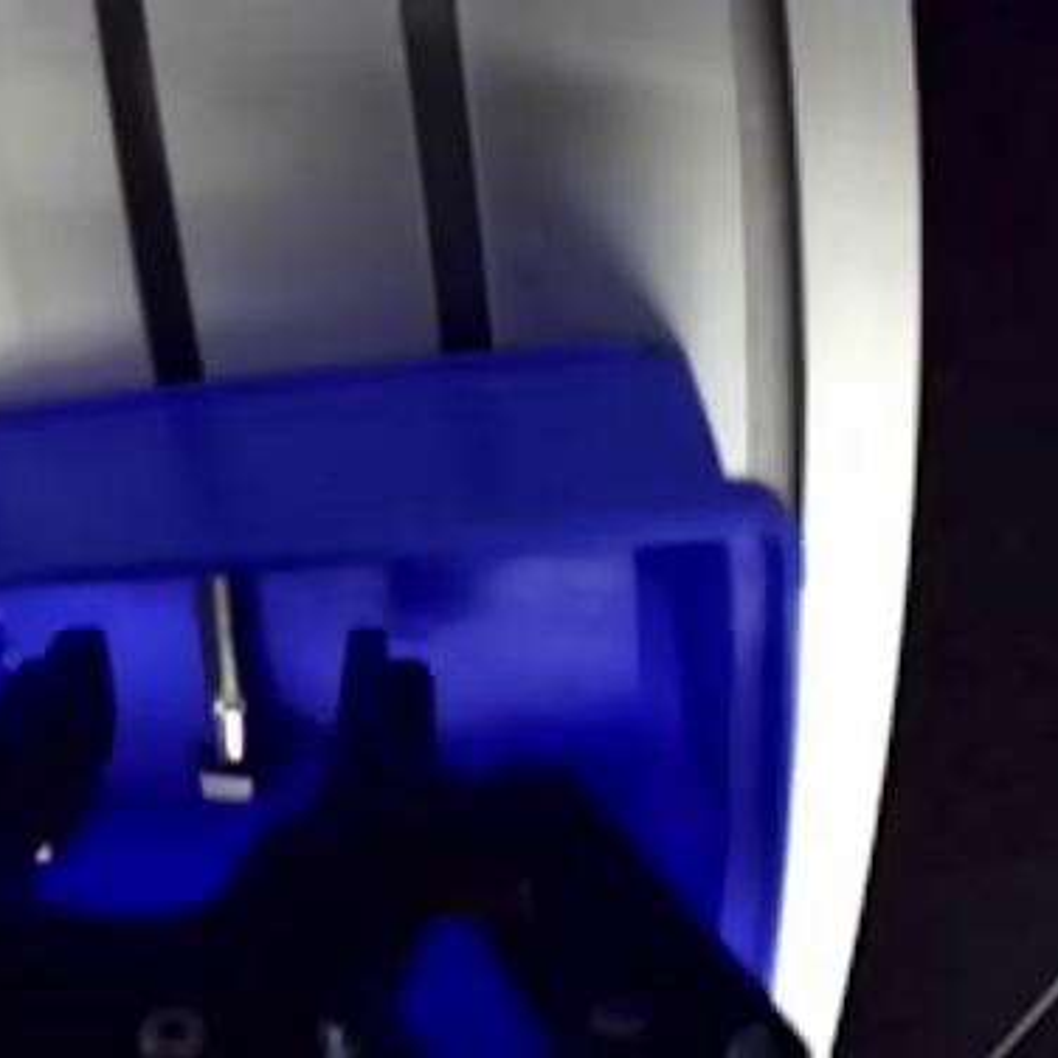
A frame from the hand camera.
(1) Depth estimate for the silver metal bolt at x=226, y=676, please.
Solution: It's 19.3 centimeters away.
